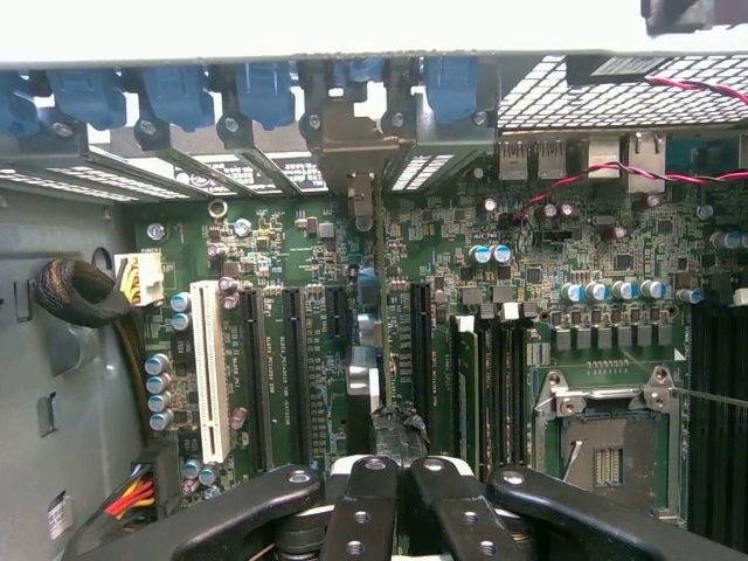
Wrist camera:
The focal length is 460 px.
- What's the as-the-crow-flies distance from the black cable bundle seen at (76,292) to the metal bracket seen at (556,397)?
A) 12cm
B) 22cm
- B) 22cm
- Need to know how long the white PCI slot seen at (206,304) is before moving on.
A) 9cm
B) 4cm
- A) 9cm
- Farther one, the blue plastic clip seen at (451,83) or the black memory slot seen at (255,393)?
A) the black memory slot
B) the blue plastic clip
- A) the black memory slot
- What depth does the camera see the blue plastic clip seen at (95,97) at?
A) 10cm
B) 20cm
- A) 10cm
